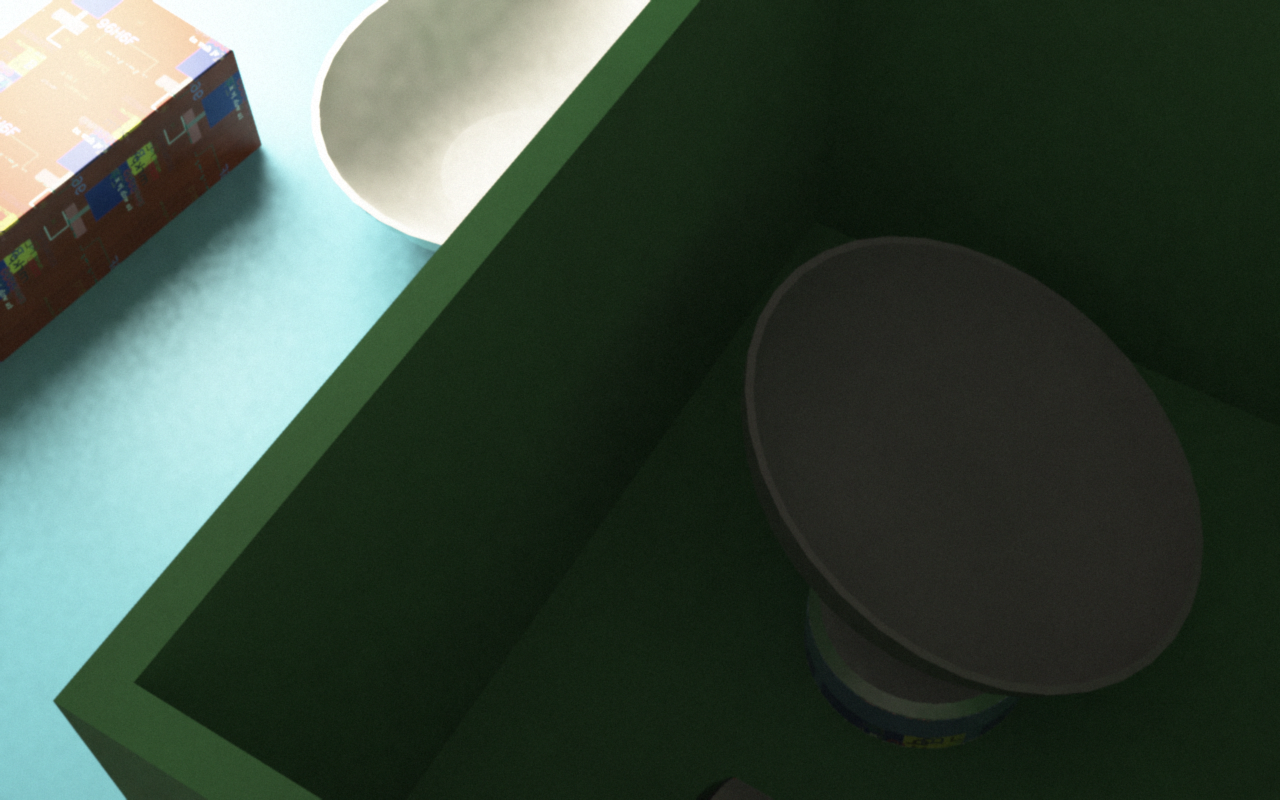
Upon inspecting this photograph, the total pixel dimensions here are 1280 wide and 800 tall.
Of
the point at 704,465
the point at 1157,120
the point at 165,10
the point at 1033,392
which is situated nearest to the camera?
the point at 1157,120

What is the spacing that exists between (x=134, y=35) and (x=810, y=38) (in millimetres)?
307

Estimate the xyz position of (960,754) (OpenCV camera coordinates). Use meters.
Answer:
(0.116, 0.129, 0.621)

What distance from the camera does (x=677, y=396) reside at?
0.693 meters

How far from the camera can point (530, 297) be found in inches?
20.33

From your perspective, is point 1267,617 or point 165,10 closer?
point 1267,617

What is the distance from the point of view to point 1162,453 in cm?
62.6

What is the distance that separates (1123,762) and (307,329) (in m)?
0.376

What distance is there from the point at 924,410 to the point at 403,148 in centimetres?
28.1

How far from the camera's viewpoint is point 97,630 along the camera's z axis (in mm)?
660

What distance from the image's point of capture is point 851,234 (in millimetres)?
754

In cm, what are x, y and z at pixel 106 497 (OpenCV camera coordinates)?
(-21.6, 3.9, 69.3)

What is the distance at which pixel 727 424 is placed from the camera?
703mm

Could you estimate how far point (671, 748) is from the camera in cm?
62.5

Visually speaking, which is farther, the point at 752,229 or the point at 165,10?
the point at 165,10

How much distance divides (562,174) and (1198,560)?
0.268 meters

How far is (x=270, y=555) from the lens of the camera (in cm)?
44.1
